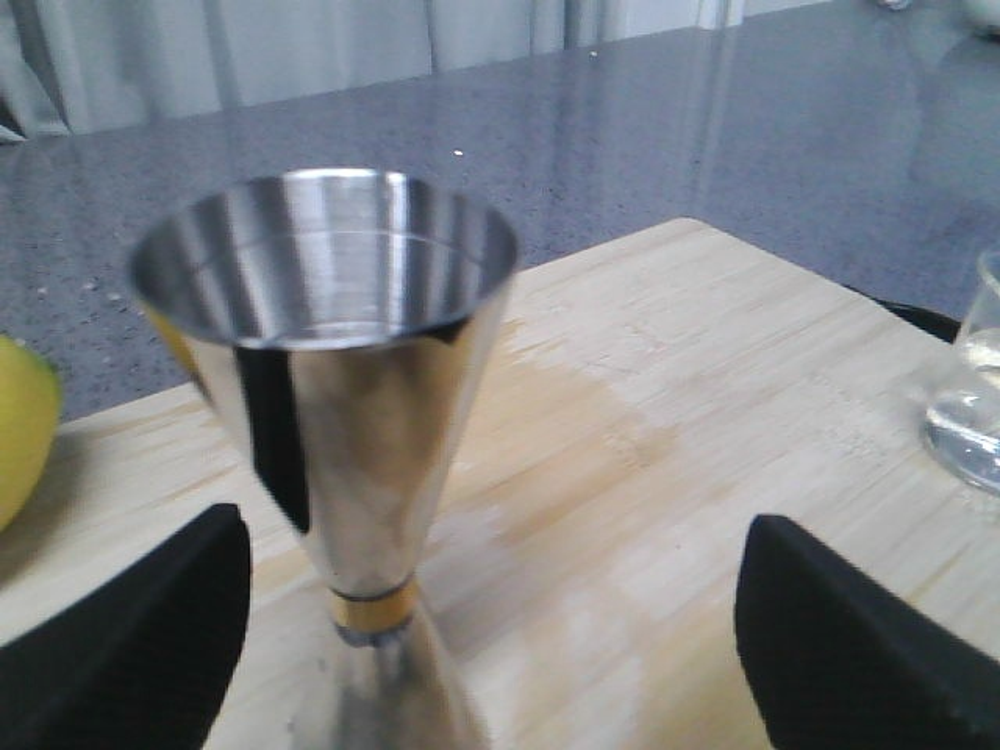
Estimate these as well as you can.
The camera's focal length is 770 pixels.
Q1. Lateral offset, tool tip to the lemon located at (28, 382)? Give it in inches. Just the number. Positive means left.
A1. +4.5

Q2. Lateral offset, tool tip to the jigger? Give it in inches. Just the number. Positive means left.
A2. +1.0

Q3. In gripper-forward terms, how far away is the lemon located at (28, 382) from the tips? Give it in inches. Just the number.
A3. 3.1

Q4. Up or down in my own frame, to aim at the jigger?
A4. up

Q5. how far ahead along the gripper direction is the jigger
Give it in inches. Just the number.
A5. 0.5

